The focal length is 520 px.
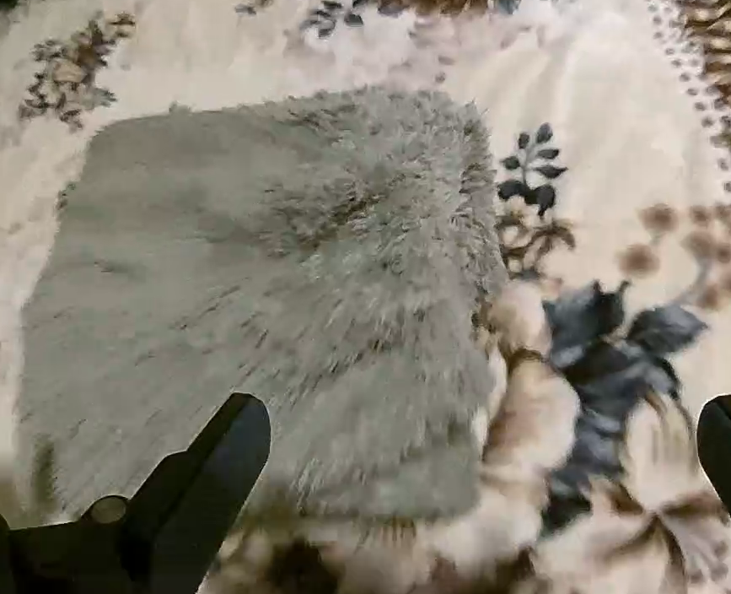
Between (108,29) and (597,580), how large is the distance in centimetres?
75.4

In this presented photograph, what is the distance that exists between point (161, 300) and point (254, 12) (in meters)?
0.395

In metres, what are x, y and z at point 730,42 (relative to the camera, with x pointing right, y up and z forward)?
(0.332, 0.239, 0.350)

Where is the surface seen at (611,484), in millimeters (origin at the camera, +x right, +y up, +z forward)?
(128, -106, 246)

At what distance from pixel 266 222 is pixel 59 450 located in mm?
165

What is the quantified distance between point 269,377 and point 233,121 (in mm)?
162

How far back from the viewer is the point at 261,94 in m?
0.432

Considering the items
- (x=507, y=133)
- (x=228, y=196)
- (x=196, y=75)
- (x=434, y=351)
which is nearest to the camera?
(x=434, y=351)

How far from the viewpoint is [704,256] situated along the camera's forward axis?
279 millimetres

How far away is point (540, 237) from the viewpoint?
317 millimetres

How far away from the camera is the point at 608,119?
342mm

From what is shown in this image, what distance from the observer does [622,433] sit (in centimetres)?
25.5

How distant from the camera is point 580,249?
306 mm

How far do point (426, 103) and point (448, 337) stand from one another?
125 millimetres

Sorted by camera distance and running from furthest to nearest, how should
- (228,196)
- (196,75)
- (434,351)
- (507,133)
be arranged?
(196,75), (507,133), (228,196), (434,351)

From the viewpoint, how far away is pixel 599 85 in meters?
0.359

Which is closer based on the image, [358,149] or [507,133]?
[358,149]

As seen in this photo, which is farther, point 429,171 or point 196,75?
point 196,75

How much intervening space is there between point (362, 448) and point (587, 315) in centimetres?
16.7

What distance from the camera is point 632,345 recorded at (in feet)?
0.894

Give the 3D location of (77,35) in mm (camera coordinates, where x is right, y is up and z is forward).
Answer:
(-423, 338, 572)

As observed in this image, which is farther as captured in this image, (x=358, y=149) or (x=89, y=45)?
(x=89, y=45)

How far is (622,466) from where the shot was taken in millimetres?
248
